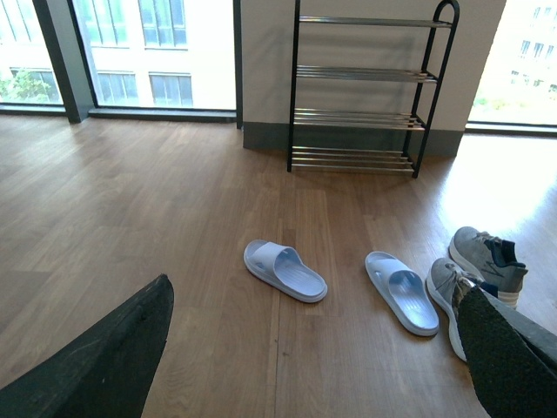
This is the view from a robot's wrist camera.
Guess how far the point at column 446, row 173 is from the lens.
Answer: 135.8 cm
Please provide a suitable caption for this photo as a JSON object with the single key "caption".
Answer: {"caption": "Footwear lying on a wooden floor in front of an empty metal rack, between bright windows."}
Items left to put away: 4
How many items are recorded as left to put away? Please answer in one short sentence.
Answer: There are 4 items left to put away.
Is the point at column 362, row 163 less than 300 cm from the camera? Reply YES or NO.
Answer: YES
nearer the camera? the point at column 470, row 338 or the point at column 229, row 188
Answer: the point at column 470, row 338
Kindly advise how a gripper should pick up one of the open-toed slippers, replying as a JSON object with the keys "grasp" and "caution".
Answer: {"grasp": "Close the jaws gently on the strap or on the opposite sides of the sole.", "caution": "Avoid squeezing hard, as the slipper may deform, and keep it level while lifting."}
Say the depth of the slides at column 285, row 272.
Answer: 81.5 cm
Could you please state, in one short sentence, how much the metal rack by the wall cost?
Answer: The price of the rack cannot be determined from this photo.
